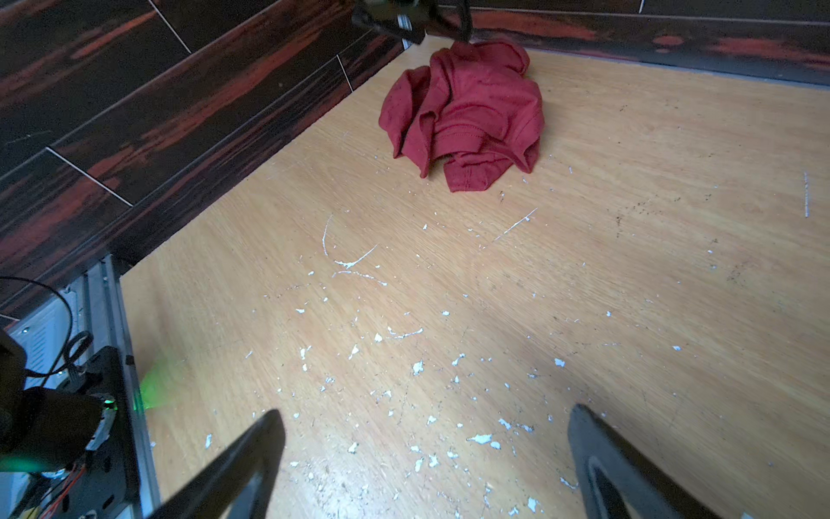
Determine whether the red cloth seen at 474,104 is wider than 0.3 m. no
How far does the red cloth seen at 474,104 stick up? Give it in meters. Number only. 0.066
